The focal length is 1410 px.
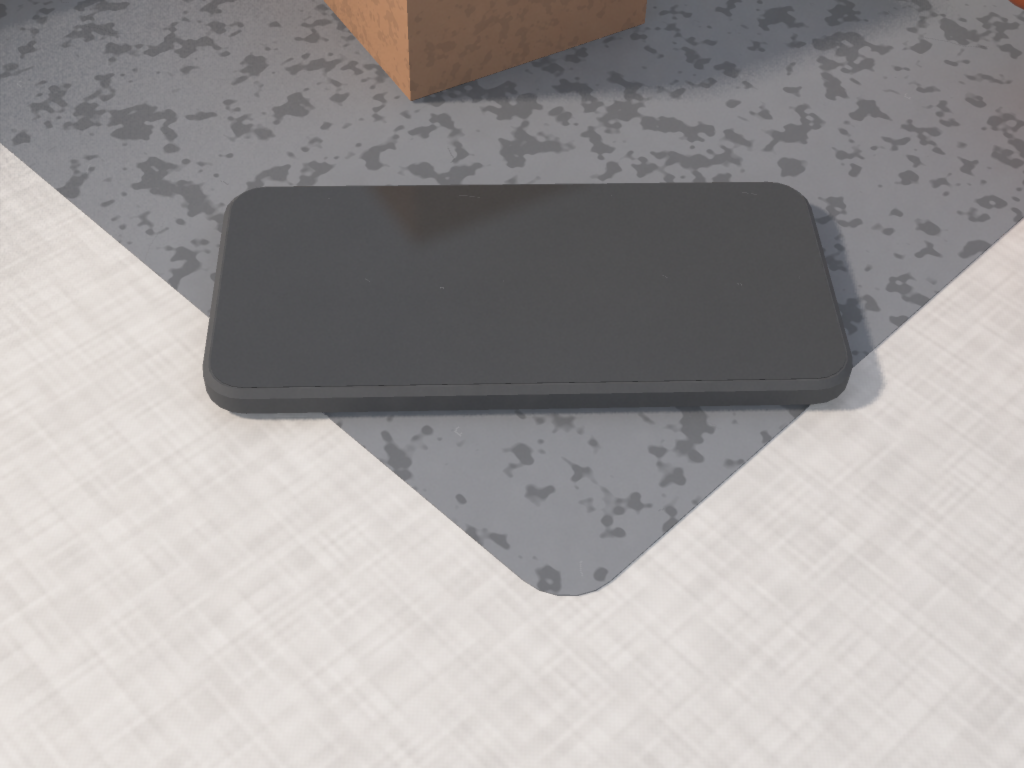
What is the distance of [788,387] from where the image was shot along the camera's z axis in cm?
31.9

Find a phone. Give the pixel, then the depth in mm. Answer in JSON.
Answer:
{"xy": [522, 298], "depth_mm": 334}

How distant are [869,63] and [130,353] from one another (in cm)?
22.9

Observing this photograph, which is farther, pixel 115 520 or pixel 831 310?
pixel 831 310

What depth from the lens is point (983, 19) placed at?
43.0cm

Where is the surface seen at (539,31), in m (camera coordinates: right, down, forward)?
(0.008, -0.101, 0.403)

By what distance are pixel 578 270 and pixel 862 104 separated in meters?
0.115

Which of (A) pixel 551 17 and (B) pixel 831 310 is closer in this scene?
(B) pixel 831 310

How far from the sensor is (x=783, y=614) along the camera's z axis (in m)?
0.287

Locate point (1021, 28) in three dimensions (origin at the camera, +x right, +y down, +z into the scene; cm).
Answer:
(15.5, -10.8, 42.7)

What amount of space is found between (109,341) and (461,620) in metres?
0.114

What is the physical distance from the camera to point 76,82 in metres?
0.399

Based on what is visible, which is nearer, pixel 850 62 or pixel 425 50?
pixel 425 50

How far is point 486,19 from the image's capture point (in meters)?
0.390

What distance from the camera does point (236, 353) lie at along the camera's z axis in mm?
320

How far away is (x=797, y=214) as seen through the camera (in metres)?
0.356

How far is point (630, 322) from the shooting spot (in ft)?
1.081

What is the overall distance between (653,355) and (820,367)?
38 mm
